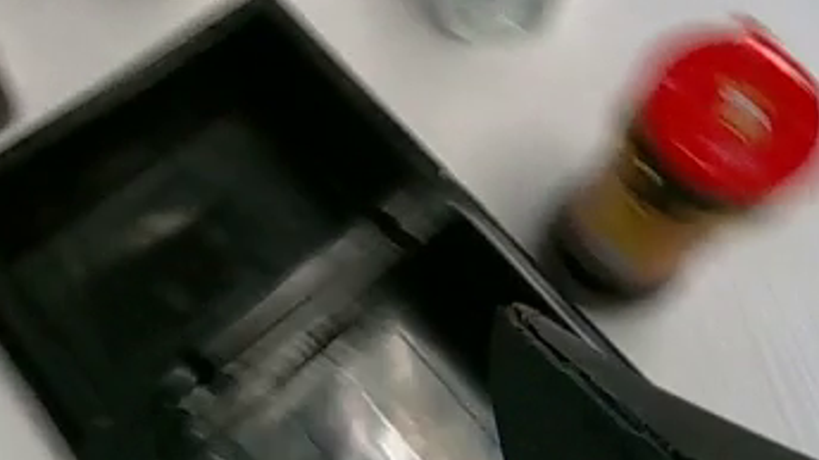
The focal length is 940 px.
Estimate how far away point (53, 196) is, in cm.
39.3
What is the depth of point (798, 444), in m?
0.408
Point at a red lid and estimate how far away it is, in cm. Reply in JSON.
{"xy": [734, 115], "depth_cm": 31.7}
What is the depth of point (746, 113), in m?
0.317
